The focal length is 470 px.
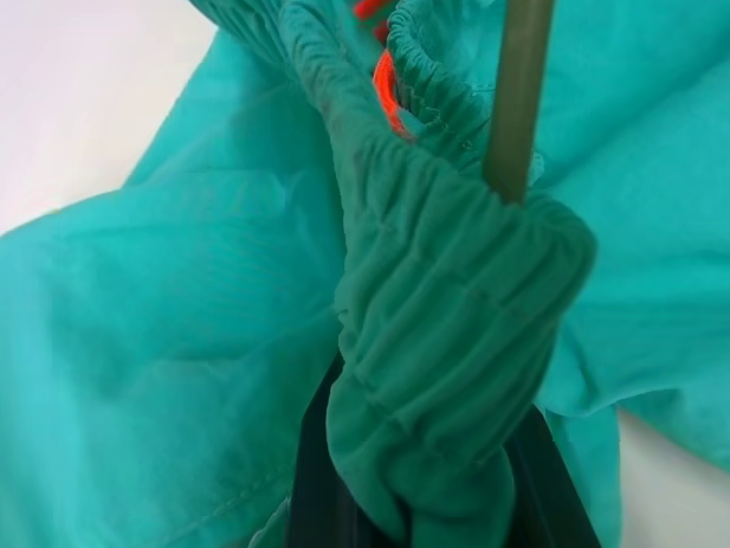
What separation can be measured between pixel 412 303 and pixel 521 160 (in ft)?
0.072

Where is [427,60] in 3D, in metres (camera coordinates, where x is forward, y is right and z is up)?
(0.091, 0.012, 0.042)

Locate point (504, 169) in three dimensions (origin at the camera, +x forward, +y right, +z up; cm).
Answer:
(5.6, 1.7, 1.3)

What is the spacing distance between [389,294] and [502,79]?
0.094 feet

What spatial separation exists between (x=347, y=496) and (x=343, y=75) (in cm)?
5.7

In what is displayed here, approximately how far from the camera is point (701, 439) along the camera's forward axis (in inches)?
5.03

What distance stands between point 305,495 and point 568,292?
0.039 meters

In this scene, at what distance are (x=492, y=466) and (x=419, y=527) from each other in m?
0.012

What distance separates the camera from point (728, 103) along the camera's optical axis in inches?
4.75

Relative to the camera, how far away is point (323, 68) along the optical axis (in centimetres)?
7.0

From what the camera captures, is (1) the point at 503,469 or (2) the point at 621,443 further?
(2) the point at 621,443

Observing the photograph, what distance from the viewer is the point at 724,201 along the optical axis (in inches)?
4.76

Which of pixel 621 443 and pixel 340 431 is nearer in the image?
pixel 340 431

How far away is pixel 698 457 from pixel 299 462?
13.0 cm

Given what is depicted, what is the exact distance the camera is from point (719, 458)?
132 millimetres

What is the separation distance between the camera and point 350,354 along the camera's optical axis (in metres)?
0.060

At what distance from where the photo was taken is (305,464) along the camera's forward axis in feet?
0.193

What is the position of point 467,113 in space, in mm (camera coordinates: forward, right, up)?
(81, 18, 28)

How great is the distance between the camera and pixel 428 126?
8.4cm

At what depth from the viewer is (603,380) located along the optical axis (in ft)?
0.402
